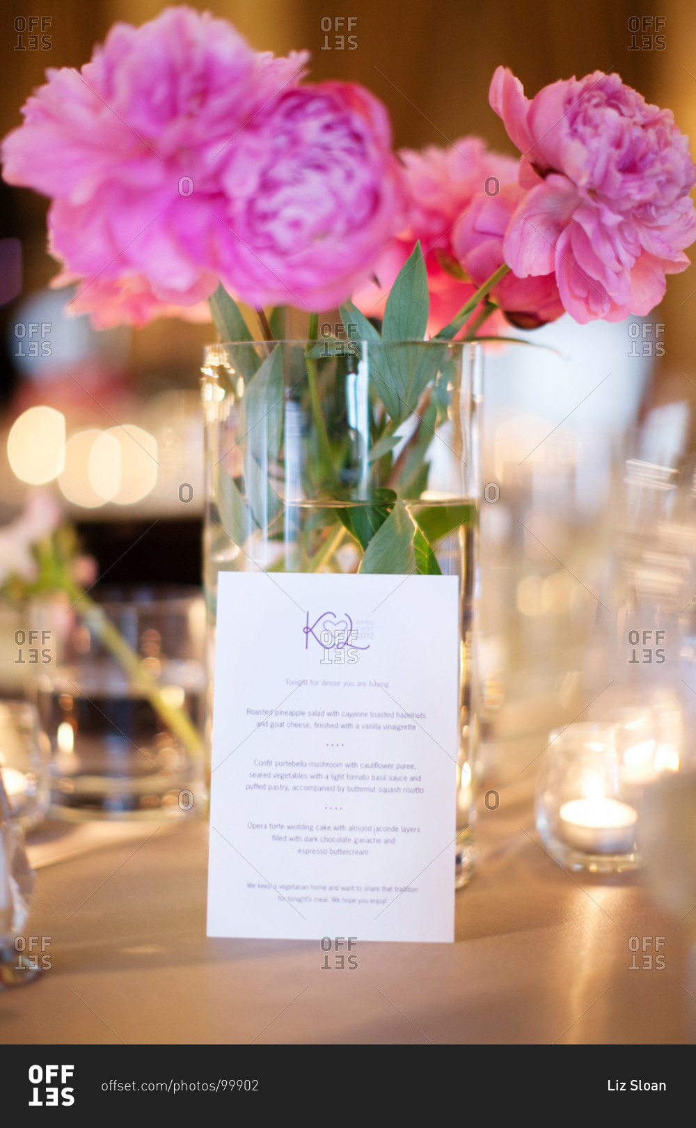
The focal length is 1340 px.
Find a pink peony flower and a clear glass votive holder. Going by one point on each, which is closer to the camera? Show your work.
Pink peony flower: pixel (308, 198), depth ≈ 59.7 cm
Clear glass votive holder: pixel (587, 801), depth ≈ 71.4 cm
Comparison: 59.7 < 71.4
Closer: pink peony flower
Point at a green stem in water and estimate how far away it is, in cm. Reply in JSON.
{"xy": [136, 669], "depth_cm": 78.3}
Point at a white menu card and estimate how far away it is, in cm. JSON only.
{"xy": [333, 758], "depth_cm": 62.8}
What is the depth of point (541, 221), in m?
0.622
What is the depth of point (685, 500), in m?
0.713
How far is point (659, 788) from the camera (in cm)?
69.8
